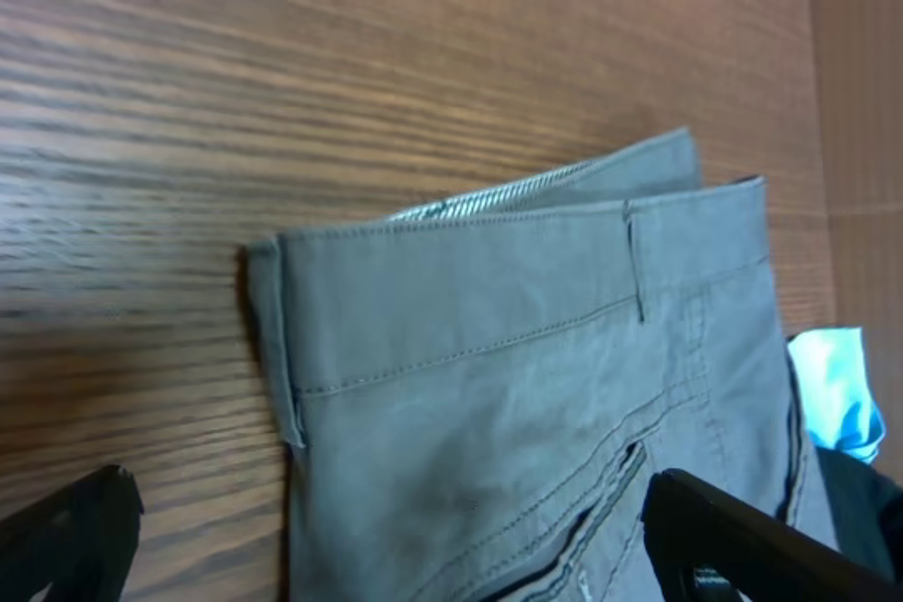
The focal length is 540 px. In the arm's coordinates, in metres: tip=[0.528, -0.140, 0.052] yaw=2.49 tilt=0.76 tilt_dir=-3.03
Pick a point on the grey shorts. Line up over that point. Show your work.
Grey shorts: at (522, 341)
Where the gripper would land: (293, 455)
Offset right in the picture ≈ 0.070 m
Offset up in the picture ≈ 0.027 m
Picture right, in the arm's axes = (cos(yaw), sin(yaw)) = (cos(2.49), sin(2.49)) = (-0.795, 0.606)
Picture up, in the arm's axes = (-sin(yaw), cos(yaw)) = (-0.606, -0.795)
Move = offset right × picture right + offset up × picture up = 0.070 × (-0.795, 0.606) + 0.027 × (-0.606, -0.795) = (-0.072, 0.021) m
Target = tip + move = (0.528, -0.140) + (-0.072, 0.021) = (0.456, -0.119) m
Distance to move = √((-0.072)² + 0.021²) = 0.075 m
Lined up before moving (within 0.02 m)? 0.075 ≥ 0.02, so no
